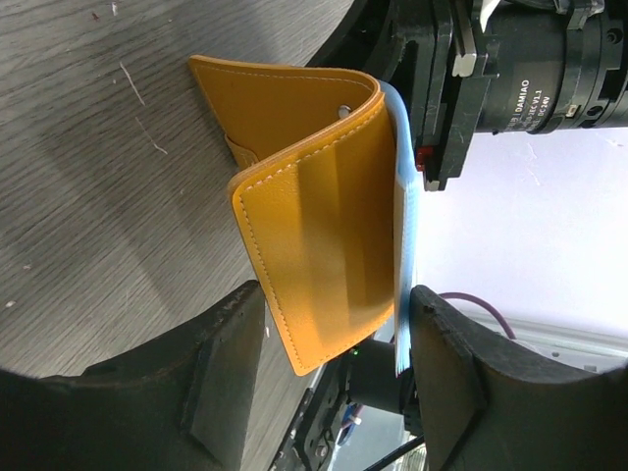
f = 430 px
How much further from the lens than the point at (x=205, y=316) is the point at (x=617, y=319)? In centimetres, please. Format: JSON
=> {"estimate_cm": 51.3}
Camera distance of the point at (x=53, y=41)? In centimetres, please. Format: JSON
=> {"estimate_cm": 13.4}
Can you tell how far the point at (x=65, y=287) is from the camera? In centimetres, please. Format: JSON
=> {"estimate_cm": 14.7}
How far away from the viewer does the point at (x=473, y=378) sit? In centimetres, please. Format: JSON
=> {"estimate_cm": 7.1}
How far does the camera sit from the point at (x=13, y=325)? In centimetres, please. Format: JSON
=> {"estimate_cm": 13.3}
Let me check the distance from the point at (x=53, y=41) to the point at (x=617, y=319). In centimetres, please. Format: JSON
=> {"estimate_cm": 75.9}
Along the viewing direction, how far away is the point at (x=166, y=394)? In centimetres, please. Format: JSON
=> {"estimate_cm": 6.6}
